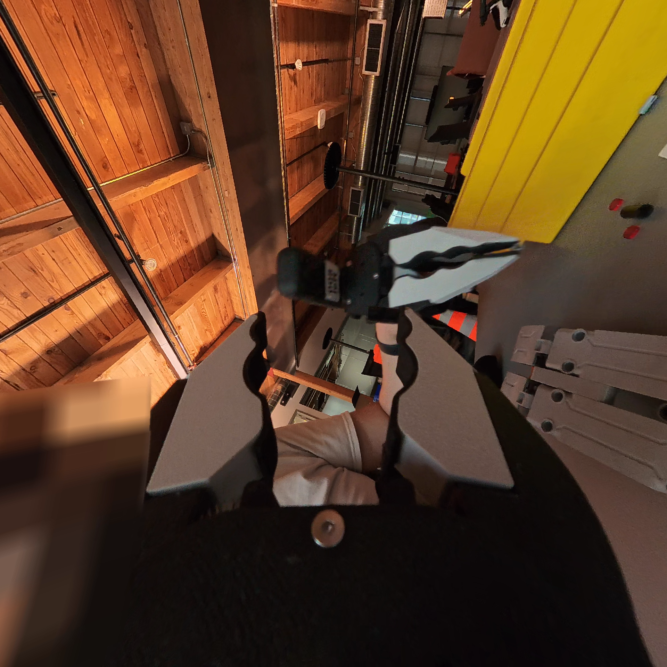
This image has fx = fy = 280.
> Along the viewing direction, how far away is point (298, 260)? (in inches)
9.2
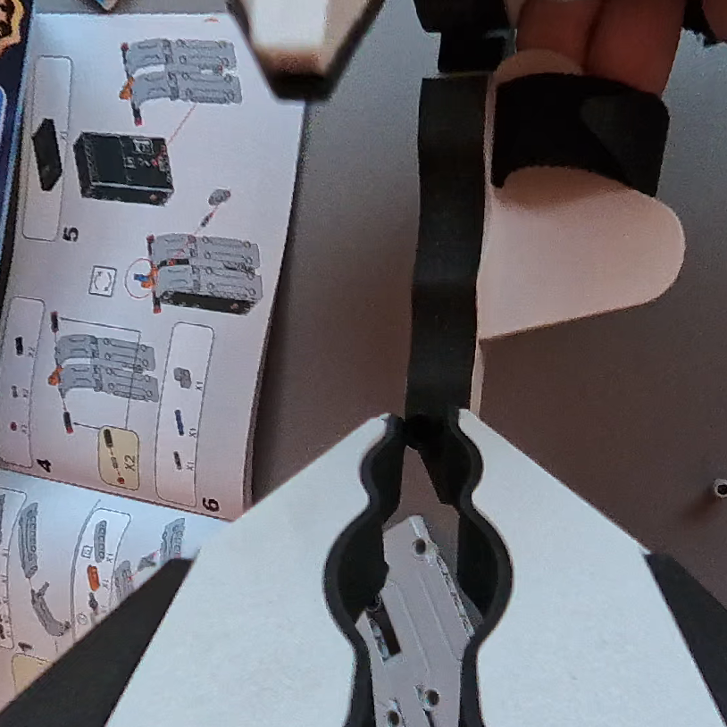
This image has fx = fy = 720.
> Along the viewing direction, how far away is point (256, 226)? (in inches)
11.1
